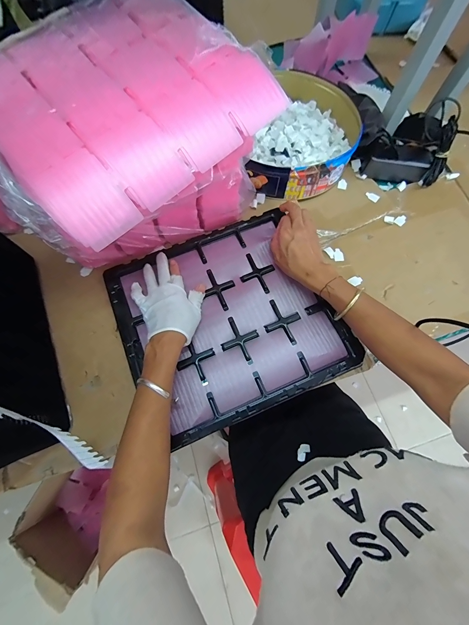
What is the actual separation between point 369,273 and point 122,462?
50.9cm

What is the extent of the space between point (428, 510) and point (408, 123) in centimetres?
68.3

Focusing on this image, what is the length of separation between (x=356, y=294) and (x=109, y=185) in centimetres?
37.2

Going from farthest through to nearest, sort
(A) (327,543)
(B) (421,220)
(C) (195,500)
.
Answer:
(C) (195,500) > (B) (421,220) > (A) (327,543)

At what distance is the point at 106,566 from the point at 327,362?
37.3 cm

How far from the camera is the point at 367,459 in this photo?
1.012 feet

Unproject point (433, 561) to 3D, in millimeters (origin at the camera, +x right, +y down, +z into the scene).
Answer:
(136, 170, 183)

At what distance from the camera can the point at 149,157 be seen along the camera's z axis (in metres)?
0.323

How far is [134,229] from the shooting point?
0.476m

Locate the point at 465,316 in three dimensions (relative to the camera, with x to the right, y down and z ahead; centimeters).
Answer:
(42.0, 0.8, 49.0)

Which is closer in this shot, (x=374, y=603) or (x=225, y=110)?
(x=374, y=603)

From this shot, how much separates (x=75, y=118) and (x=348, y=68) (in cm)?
75.8

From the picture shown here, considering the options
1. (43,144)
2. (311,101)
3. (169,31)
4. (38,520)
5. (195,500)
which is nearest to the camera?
(43,144)

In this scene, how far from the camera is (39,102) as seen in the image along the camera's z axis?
326 millimetres

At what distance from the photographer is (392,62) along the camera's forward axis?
29.03 inches

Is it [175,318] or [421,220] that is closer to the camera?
[175,318]

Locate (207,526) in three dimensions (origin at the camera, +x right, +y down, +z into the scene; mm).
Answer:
(-97, 773, 972)

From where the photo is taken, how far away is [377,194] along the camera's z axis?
573mm

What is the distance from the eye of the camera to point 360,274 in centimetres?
51.8

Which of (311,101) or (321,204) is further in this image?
(311,101)

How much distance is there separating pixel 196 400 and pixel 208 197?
344 mm

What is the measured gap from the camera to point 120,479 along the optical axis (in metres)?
0.312

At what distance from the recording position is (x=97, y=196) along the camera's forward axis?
313mm
